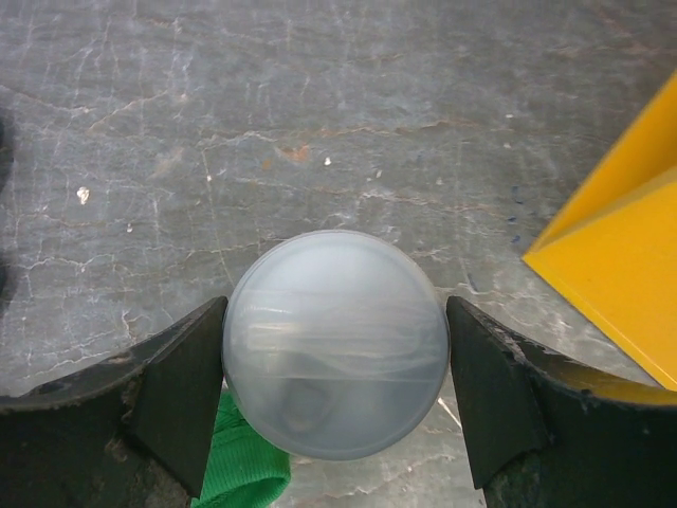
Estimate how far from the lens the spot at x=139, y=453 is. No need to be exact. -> 8 centimeters.
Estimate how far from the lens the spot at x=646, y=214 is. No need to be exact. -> 17 centimeters.
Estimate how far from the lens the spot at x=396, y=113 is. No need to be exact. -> 28 centimeters.
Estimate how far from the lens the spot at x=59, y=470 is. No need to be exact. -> 6 centimeters.
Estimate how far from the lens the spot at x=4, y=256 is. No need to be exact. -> 22 centimeters.
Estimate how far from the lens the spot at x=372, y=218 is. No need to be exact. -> 25 centimeters.
